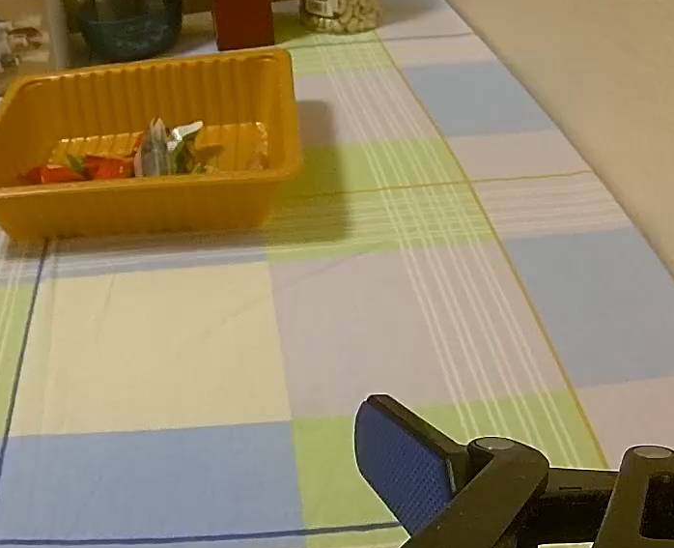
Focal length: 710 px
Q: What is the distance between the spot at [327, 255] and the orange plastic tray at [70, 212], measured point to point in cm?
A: 19.5 cm.
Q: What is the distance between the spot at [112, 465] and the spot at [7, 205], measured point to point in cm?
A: 23.5 cm.
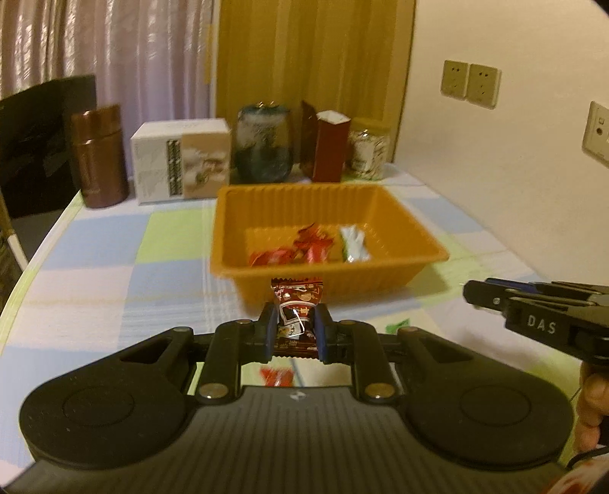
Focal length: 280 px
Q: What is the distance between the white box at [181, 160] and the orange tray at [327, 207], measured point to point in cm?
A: 27.1 cm.
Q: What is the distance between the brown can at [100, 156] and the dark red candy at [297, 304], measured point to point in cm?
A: 48.5 cm.
